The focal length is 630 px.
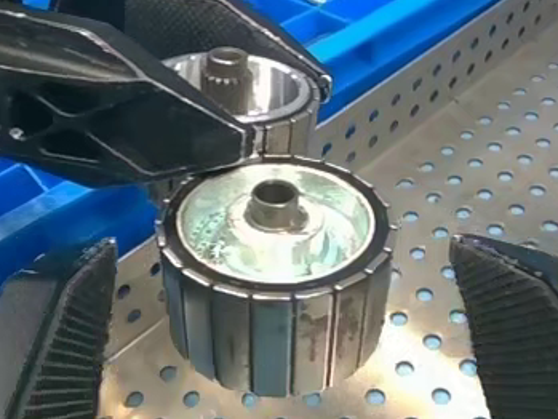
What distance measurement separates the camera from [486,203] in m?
0.283

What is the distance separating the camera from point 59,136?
10.8cm

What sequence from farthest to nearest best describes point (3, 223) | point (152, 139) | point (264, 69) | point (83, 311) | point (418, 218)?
point (418, 218) → point (3, 223) → point (264, 69) → point (152, 139) → point (83, 311)

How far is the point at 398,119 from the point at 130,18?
0.184m

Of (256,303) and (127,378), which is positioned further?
(127,378)

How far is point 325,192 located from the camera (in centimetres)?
11.6

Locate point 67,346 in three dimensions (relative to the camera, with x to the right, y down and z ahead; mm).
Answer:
(-26, 17, 75)

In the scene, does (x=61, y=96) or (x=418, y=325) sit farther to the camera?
(x=418, y=325)

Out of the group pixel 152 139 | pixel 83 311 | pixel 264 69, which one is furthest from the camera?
pixel 264 69

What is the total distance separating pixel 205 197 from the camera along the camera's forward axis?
115 millimetres

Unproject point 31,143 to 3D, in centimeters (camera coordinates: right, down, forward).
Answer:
(-4.5, -1.2, 11.0)

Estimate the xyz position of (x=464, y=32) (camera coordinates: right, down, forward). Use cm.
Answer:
(9.0, -8.7, 31.4)

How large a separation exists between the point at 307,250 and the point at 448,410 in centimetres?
13.4

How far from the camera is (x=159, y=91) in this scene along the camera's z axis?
0.103 metres

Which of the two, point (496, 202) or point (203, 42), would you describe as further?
point (496, 202)

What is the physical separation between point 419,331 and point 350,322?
14.3 centimetres

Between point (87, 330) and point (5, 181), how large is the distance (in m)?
0.204

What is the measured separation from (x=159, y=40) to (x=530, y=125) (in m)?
0.223

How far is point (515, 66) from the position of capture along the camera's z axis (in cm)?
35.1

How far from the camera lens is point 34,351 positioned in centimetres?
6.7

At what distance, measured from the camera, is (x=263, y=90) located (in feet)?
0.461

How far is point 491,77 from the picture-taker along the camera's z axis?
0.346 m

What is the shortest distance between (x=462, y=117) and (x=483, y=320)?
0.241 m
